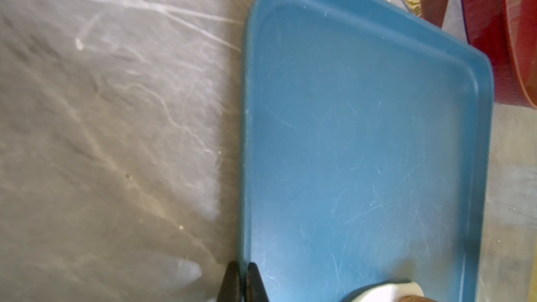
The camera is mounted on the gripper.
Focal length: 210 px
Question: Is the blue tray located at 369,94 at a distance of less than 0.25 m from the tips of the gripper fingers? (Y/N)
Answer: Y.

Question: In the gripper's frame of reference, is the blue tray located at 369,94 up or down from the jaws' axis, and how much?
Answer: Up by 0.060 m.

